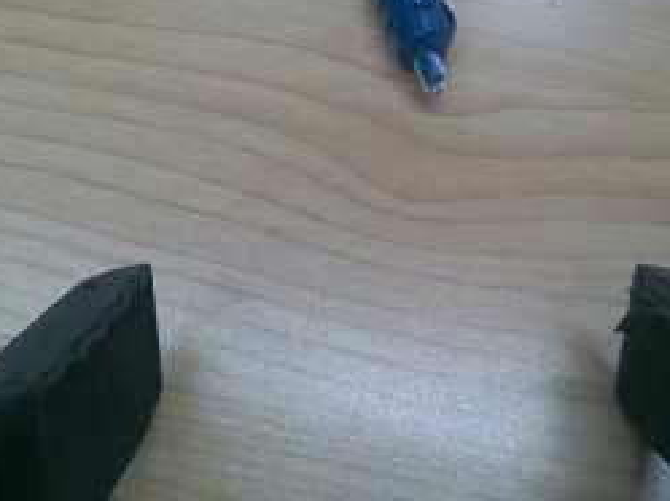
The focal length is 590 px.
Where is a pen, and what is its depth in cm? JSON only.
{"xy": [410, 4], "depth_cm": 13.4}
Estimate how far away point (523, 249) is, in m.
0.12
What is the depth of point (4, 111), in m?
0.13
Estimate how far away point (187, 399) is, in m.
0.10
